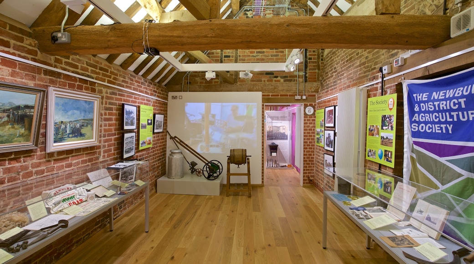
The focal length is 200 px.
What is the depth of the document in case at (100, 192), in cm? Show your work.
Opposite edges: (95, 187), (104, 196)
Real size ≈ 15.9 cm
Size in pixels = √((104 - 95)² + (196 - 187)²) = 13 px
Depth = focal length × real size / size in pixels = 200 × 15.9 / 13 = 244.6 cm
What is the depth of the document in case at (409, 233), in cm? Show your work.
Opposite edges: (389, 230), (428, 236)
Real size ≈ 33.3 cm
Size in pixels = √((428 - 389)² + (236 - 230)²) = 39 px
Depth = focal length × real size / size in pixels = 200 × 33.3 / 39 = 170.8 cm
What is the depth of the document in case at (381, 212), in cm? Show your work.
Opposite edges: (363, 210), (401, 220)
Real size ≈ 38.9 cm
Size in pixels = √((401 - 363)² + (220 - 210)²) = 39 px
Depth = focal length × real size / size in pixels = 200 × 38.9 / 39 = 199.5 cm
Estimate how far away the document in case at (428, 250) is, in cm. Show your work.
Opposite edges: (413, 247), (447, 254)
Real size ≈ 24.4 cm
Size in pixels = √((447 - 413)² + (254 - 247)²) = 35 px
Depth = focal length × real size / size in pixels = 200 × 24.4 / 35 = 139.4 cm
